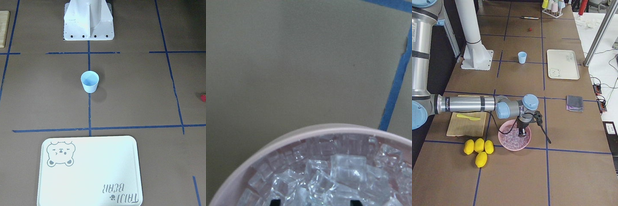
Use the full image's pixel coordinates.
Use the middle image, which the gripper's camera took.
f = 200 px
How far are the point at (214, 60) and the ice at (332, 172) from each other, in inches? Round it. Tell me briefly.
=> The estimated distance from the ice at (332, 172) to the point at (214, 60) is 6in.
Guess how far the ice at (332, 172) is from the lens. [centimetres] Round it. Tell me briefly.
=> Looking through the camera, the ice at (332, 172) is about 17cm away.
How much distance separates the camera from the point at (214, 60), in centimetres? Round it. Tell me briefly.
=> In this image, the depth of the point at (214, 60) is roughly 20cm.
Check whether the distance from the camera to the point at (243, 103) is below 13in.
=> Yes.
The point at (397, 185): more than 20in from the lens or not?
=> No.
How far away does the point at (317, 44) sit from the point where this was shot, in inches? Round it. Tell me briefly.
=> The point at (317, 44) sits 8in from the camera.
